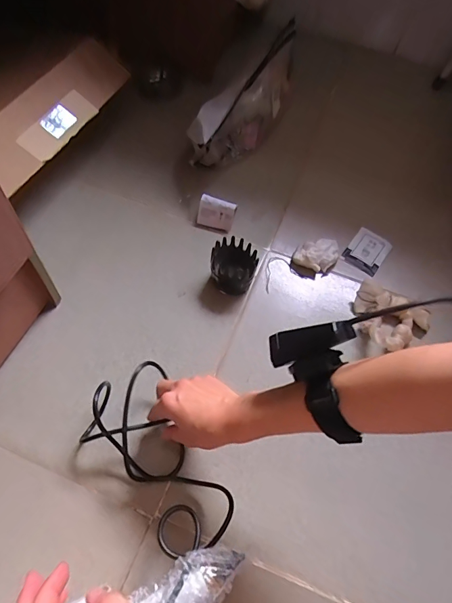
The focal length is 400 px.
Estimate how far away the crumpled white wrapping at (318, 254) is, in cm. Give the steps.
Edge pixels: (291, 256), (339, 256)
Real size ≈ 7.3 cm
Apparent size = 339 - 291 = 48 px
Distance from the camera = focal length × real size / apparent size = 400 × 7.3 / 48 = 60.8 cm
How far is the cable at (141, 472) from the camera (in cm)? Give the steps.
Edge pixels: (106, 381), (197, 549)
Real size ≈ 21.3 cm
Apparent size = √((197 - 106)² + (549 - 381)²) = 191 px
Distance from the camera = focal length × real size / apparent size = 400 × 21.3 / 191 = 44.6 cm
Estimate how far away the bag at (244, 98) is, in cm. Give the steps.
Edge pixels: (294, 18), (191, 163)
Real size ≈ 30.6 cm
Apparent size = √((294 - 191)² + (163 - 18)²) = 178 px
Distance from the camera = focal length × real size / apparent size = 400 × 30.6 / 178 = 68.8 cm
